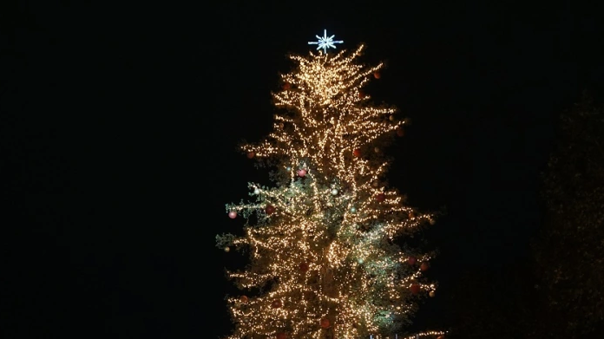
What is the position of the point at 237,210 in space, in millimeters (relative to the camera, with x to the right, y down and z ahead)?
(-1467, 929, 19062)

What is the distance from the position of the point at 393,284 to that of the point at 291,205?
2.93m

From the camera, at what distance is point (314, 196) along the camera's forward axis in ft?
62.5

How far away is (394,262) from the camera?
18700 mm

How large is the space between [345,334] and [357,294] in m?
0.92

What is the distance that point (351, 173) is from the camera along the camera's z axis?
19.6 metres

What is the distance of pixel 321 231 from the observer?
1882cm

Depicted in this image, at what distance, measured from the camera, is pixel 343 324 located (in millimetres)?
18036

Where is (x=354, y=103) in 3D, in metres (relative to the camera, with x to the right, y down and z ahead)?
(1.28, -1.60, 20.49)

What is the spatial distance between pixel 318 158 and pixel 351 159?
2.61ft

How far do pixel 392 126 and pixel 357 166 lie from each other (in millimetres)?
1330

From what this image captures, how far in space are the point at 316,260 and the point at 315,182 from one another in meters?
1.83

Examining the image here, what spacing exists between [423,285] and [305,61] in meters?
6.17

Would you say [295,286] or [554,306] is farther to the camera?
[554,306]

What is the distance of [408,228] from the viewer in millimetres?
19251

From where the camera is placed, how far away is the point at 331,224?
1897 centimetres

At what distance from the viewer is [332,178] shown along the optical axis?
1956cm

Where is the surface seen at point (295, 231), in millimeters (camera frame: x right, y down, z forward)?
(-144, 1406, 18814)

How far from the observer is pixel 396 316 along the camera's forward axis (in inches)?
743
